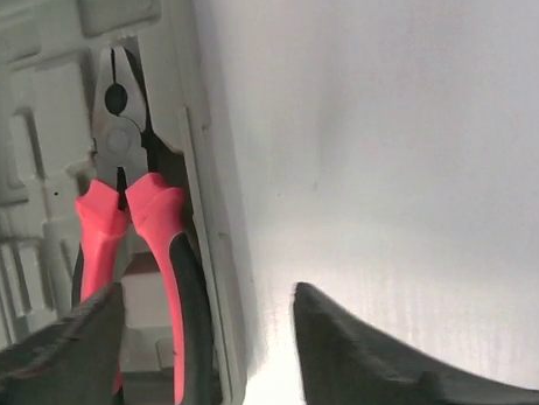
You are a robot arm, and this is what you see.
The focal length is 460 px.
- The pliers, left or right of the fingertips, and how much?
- Left 3.3 centimetres
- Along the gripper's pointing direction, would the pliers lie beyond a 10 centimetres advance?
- No
